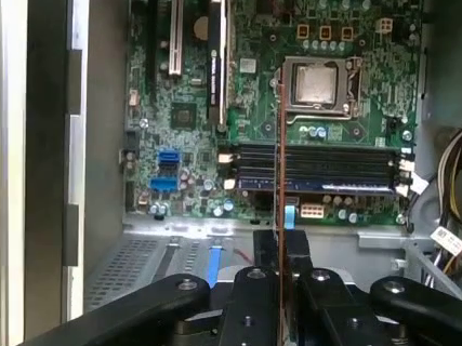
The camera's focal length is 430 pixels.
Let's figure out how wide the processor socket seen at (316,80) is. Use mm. 50 mm
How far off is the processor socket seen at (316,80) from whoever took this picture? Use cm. 35.6 cm
